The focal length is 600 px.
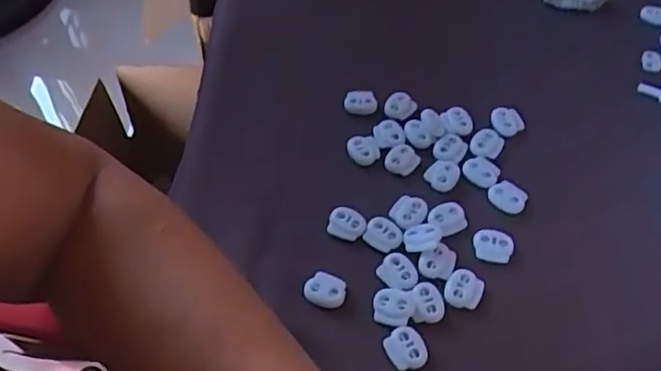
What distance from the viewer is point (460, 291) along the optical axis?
328 millimetres

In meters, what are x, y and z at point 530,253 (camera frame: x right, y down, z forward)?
(0.114, 0.039, 0.343)

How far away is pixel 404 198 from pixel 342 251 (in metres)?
0.052

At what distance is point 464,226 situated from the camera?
356 mm

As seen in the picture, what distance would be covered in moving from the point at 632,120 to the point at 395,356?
0.245 metres

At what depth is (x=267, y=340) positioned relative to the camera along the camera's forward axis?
0.262 m

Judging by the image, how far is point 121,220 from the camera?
28.8 cm

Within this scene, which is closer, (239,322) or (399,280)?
(239,322)

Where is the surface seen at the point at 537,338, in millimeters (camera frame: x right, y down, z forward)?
(107, 79, 313)

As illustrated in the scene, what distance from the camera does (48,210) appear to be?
27.9 cm

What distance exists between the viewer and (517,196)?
36.2 cm

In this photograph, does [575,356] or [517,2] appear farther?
[517,2]

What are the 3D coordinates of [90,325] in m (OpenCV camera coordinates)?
(-0.111, 0.065, 0.280)

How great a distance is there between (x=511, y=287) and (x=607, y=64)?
0.730ft

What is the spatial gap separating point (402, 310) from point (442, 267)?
0.037 metres

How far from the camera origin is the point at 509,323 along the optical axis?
32.0 centimetres

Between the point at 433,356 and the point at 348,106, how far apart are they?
182 millimetres

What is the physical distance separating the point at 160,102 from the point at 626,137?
0.616 metres

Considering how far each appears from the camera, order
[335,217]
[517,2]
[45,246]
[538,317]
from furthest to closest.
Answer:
[517,2], [335,217], [538,317], [45,246]

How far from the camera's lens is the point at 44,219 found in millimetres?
279

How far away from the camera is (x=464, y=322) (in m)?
0.322

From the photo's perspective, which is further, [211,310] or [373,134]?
[373,134]

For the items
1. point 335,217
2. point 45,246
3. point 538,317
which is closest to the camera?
point 45,246
